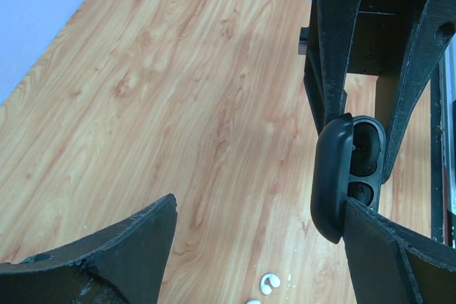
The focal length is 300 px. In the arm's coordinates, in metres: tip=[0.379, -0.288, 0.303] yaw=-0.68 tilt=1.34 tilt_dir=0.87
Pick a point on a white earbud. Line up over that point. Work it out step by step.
White earbud: at (271, 276)
Going straight down, the gripper lands at: (238, 271)
Offset right in the picture ≈ 0.046 m
Offset up in the picture ≈ -0.006 m
Picture right, in the arm's axes = (cos(yaw), sin(yaw)) = (cos(-0.68), sin(-0.68)) = (0.778, -0.629)
Picture up, in the arm's axes = (-sin(yaw), cos(yaw)) = (0.629, 0.778)
Move = offset right × picture right + offset up × picture up = 0.046 × (0.778, -0.629) + (-0.006) × (0.629, 0.778) = (0.032, -0.034) m
Goal = tip + move = (0.379, -0.288) + (0.032, -0.034) = (0.411, -0.322) m
Distance to move = √(0.032² + (-0.034)²) = 0.047 m
Lined up to begin with (within 0.02 m)? 0.047 ≥ 0.02, so no
